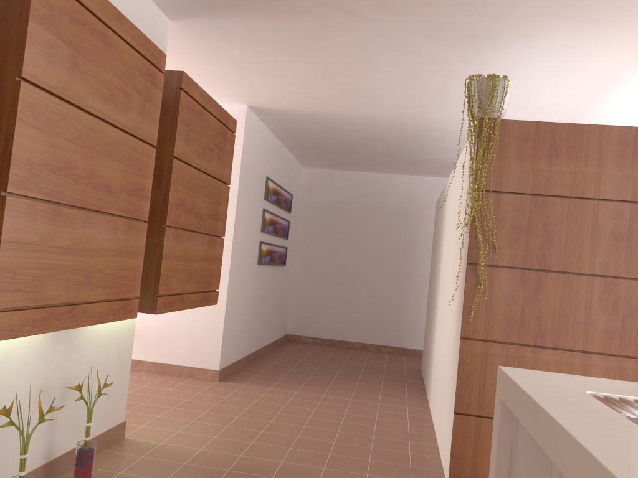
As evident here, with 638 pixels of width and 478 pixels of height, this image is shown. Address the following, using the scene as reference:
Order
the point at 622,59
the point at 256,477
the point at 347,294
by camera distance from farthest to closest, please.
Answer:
the point at 347,294, the point at 622,59, the point at 256,477

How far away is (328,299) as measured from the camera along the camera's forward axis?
25.6 ft

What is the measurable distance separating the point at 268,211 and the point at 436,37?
3.27 m

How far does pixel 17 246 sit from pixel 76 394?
1.31 meters

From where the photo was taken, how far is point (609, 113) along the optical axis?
4.26m

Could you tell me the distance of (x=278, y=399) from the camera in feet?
14.7

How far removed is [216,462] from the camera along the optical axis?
117 inches

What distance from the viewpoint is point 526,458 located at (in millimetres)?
1743

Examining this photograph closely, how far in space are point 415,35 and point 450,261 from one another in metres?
1.62

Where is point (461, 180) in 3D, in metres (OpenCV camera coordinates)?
(0.95, -0.39, 3.68)

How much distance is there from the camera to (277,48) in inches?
142

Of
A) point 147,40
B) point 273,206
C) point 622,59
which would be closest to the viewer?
point 147,40

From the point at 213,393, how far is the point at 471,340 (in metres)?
2.36

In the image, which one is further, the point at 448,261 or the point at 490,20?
the point at 448,261

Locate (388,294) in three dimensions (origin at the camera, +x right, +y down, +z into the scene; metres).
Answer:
(0.97, 0.78, 7.69)

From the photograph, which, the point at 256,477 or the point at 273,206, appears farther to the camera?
the point at 273,206

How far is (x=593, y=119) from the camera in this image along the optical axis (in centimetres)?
445

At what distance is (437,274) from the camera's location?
5.32 m

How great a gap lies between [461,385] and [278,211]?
4.07 metres

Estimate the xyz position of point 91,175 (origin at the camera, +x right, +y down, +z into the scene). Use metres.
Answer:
(-0.83, -0.23, 2.01)

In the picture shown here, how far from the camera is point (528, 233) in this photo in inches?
116

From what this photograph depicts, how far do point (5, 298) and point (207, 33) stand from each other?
2.38 m
